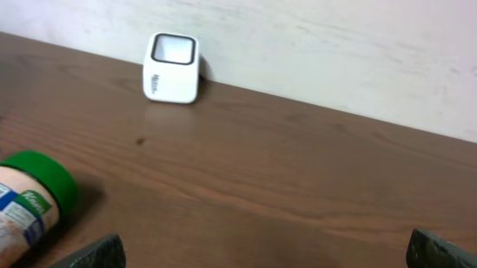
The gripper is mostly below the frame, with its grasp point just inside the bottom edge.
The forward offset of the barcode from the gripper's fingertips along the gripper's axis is 9.9cm.
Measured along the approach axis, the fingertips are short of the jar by 11.2cm.
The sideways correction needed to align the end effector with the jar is 17.7cm left.
